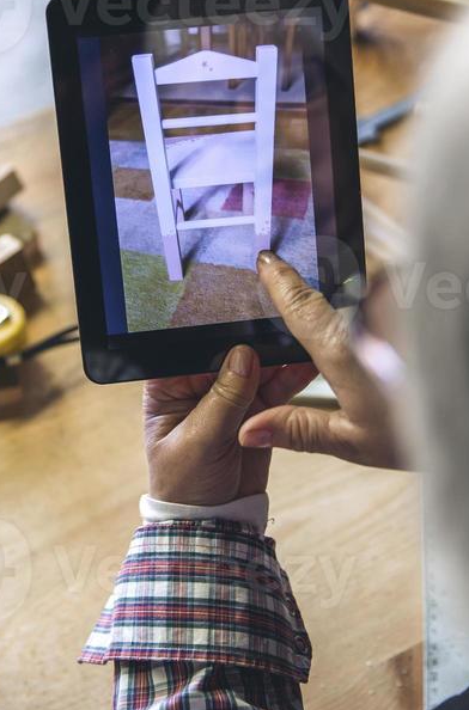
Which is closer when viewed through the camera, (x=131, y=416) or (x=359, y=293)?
(x=359, y=293)

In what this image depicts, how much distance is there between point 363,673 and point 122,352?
0.94ft

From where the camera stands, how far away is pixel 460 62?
0.93 ft

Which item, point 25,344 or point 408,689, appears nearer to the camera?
point 408,689

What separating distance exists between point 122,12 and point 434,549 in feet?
1.44

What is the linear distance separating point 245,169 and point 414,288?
328 mm

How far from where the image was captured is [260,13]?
1.95 ft

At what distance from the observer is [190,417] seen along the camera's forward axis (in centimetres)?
65

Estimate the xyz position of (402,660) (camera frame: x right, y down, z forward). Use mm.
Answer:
(118, 214, 716)

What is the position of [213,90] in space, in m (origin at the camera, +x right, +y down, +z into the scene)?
(-0.01, -0.16, 0.60)

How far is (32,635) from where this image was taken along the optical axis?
72cm

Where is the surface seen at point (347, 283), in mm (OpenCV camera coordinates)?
(72, -46, 640)

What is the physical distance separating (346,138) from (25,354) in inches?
14.0

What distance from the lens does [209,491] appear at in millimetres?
644

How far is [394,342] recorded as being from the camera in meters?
0.60

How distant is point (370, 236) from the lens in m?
0.93

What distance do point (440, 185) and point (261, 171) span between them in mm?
345

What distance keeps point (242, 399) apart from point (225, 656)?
154mm

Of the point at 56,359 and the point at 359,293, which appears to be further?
the point at 56,359

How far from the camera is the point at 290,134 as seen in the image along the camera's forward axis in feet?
2.00

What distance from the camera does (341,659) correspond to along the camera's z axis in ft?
2.34
